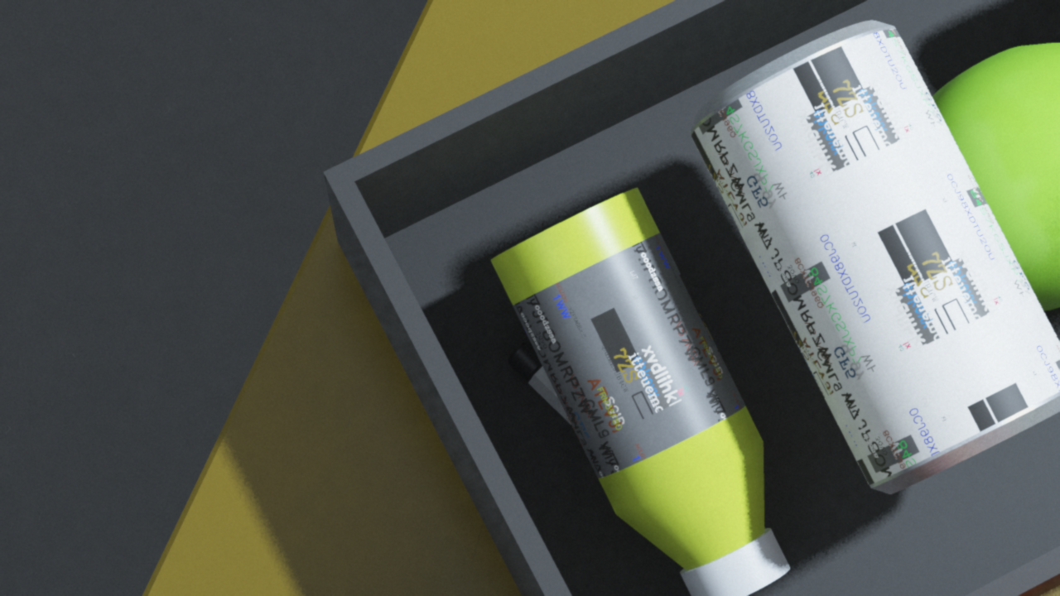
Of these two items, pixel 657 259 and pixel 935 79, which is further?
pixel 935 79

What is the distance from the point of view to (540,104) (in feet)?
2.699

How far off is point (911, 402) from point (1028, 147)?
9.2 centimetres

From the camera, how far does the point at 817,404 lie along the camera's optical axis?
0.861m

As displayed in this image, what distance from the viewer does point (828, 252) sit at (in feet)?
2.498

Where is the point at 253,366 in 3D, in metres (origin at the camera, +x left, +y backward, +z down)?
(0.087, -0.866, 0.021)

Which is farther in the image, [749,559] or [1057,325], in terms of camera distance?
[1057,325]

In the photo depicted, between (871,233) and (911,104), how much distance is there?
0.040 m

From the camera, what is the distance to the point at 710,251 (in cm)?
87.3

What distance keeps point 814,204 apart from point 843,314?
0.104 ft

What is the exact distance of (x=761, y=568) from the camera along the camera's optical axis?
80.8cm

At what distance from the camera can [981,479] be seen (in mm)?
856

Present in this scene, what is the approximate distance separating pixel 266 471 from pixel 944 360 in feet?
0.733

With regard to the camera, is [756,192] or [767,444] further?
[767,444]

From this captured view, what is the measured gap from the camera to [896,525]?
852 millimetres

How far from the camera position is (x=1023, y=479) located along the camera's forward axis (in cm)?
85.6

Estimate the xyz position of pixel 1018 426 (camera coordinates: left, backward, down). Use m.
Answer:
(-0.133, -0.754, 0.035)
